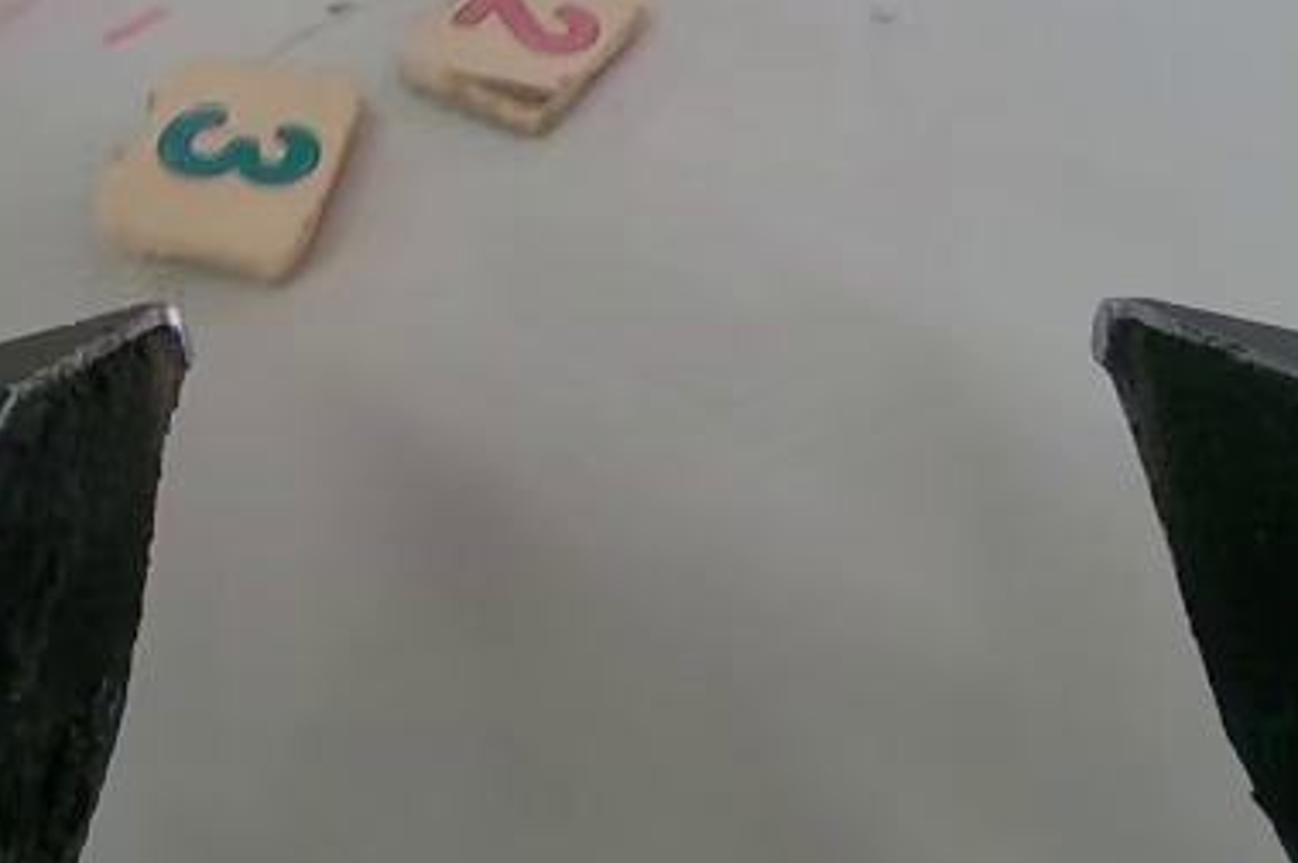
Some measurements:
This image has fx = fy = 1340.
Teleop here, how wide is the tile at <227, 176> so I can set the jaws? That'd be about 2.7 cm.
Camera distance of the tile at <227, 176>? Roughly 17.2 cm.
